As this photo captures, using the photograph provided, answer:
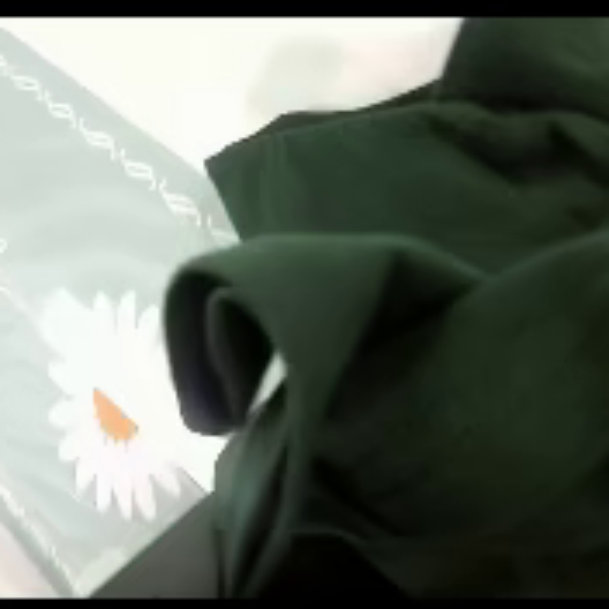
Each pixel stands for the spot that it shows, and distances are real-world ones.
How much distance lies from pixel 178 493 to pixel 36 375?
13.3cm

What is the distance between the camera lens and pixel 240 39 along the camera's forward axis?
1.225ft

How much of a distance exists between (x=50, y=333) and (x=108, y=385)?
59mm

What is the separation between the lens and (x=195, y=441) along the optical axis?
1.321 ft

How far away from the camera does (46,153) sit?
1.513 ft

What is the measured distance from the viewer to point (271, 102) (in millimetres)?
364

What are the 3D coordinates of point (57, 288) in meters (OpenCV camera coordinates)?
(-0.147, -0.010, 0.463)

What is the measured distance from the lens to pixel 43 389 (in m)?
0.476

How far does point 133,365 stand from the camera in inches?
16.83

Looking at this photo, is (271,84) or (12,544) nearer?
(271,84)

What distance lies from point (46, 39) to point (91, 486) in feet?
0.855

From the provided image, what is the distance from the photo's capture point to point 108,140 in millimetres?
429

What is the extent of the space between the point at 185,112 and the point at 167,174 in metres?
0.032

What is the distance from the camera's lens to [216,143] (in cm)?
38.3

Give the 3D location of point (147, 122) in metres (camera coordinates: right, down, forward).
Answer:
(-0.082, -0.094, 0.412)

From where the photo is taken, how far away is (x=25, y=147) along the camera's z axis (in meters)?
0.473

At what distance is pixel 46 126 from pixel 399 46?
0.755 feet

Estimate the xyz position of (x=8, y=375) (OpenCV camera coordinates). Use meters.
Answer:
(-0.190, 0.045, 0.496)

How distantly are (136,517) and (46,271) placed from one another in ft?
0.512
